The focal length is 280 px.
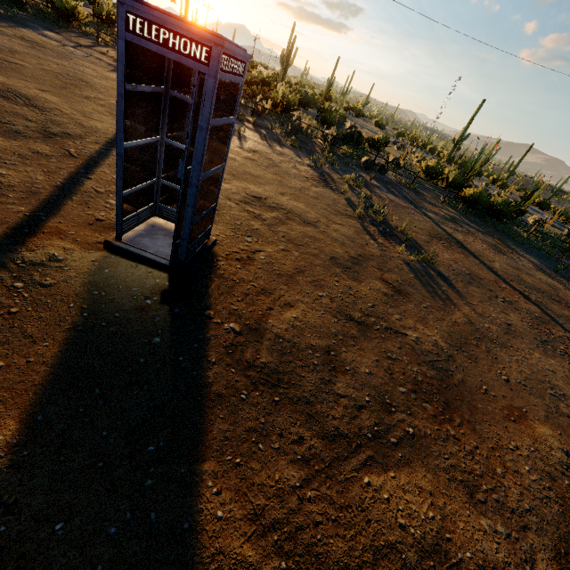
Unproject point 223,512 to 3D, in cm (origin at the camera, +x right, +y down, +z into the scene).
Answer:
(-46, 170, 213)

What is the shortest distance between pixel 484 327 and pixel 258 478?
5.83 m

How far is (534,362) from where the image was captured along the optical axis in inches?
219

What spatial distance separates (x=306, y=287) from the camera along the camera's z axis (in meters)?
4.91

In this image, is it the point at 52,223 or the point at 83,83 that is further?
the point at 83,83

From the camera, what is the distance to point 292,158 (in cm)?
1227

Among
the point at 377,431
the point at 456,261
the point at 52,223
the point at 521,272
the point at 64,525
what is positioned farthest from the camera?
the point at 521,272

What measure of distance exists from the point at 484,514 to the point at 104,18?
1506 inches

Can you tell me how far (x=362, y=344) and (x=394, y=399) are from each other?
887 mm

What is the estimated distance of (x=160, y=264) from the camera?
389 centimetres

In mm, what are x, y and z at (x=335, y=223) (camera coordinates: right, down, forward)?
(1397, -1693, 7910)

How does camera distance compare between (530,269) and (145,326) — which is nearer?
(145,326)

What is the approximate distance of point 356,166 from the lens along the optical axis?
54.1ft

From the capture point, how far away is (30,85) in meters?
7.77

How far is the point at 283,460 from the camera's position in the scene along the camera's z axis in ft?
8.48

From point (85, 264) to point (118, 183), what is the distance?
1.10 metres

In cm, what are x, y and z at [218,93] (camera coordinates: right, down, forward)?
(-69, -199, 296)

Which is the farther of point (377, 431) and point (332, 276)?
point (332, 276)

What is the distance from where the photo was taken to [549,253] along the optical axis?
15.9 m

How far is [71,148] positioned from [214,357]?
19.0 ft

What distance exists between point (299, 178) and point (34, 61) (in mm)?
9826

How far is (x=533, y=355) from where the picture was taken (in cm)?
581

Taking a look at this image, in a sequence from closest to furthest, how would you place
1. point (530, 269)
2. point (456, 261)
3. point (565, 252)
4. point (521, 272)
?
1. point (456, 261)
2. point (521, 272)
3. point (530, 269)
4. point (565, 252)
